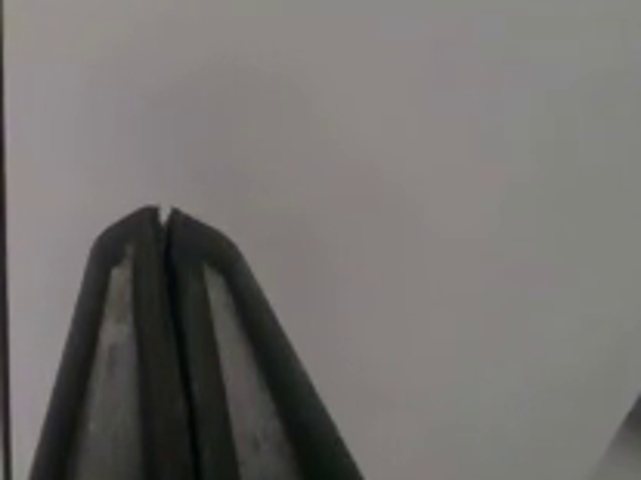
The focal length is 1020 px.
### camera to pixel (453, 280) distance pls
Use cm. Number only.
33.1

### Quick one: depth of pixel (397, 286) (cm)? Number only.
32.8

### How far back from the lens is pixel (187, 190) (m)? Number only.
0.287

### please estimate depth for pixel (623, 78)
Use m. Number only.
0.295

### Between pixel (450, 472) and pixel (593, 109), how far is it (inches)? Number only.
6.2

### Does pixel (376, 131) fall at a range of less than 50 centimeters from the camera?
yes

